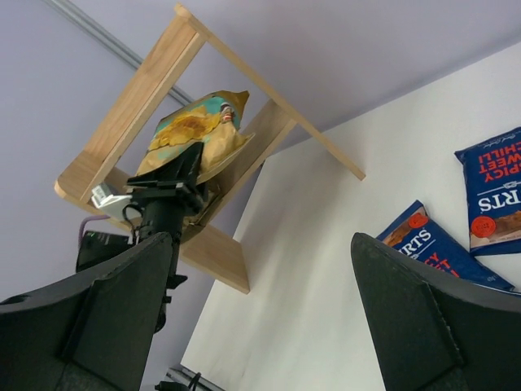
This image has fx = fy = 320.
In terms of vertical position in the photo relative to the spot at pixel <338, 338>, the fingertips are further up.
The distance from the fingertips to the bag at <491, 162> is 44 centimeters.
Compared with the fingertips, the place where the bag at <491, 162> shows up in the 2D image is higher.
